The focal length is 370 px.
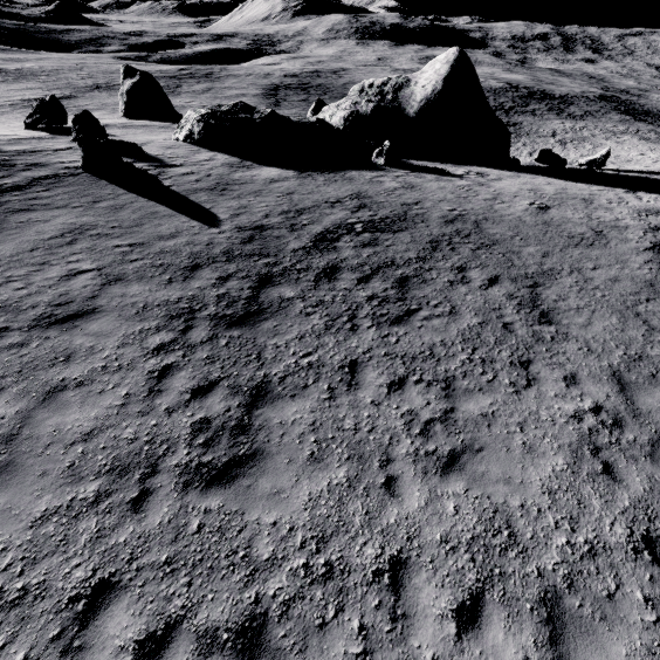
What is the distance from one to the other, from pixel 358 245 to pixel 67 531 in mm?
10672

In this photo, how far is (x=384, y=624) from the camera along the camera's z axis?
4930mm

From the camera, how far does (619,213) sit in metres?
17.4

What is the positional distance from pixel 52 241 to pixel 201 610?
11.4 m

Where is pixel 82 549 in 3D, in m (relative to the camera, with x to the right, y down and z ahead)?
(-3.60, 3.19, 5.33)

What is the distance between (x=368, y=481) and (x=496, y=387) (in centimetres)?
382

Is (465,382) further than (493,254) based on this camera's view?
No

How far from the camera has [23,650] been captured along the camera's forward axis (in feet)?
14.6

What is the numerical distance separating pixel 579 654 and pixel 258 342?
7.48 meters

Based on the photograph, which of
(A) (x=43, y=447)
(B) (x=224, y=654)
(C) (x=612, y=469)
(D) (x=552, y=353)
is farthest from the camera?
(D) (x=552, y=353)

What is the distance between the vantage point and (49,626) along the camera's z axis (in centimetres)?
464

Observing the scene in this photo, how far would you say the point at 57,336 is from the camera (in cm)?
849

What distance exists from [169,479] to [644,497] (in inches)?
323

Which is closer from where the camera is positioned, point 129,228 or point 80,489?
point 80,489

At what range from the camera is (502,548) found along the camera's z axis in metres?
5.77

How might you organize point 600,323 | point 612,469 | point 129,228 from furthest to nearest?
point 129,228, point 600,323, point 612,469

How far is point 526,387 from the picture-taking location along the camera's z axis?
8.42m

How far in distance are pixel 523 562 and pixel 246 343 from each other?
6644 mm

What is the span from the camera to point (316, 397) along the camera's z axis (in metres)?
7.79

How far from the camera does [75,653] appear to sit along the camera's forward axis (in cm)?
447

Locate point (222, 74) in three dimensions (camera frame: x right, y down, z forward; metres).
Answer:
(-18.55, -44.09, 64.85)

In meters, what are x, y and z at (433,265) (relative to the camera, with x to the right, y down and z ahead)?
(3.35, -2.10, 12.25)

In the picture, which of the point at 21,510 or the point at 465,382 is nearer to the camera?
the point at 21,510
